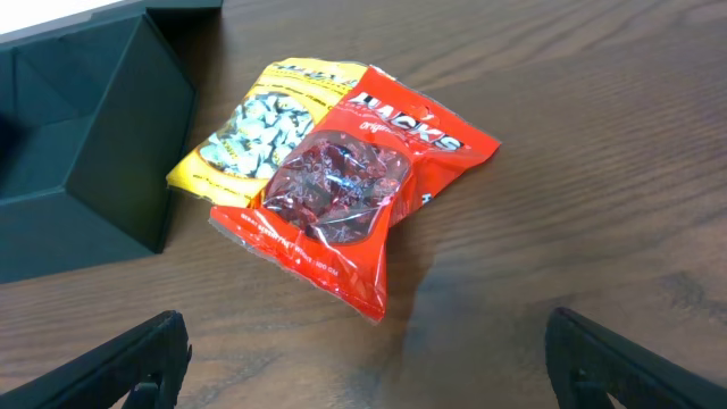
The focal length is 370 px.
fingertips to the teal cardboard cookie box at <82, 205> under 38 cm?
yes

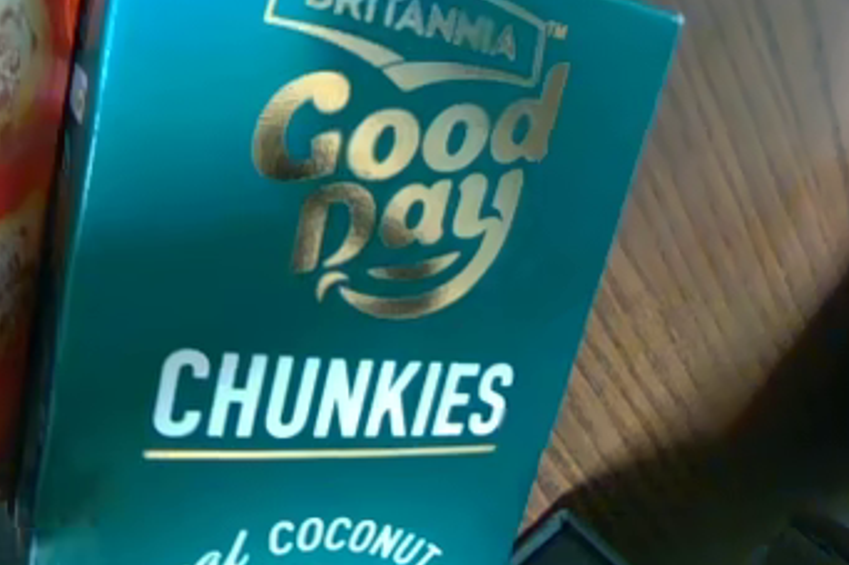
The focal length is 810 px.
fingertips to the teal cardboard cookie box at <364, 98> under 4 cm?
no

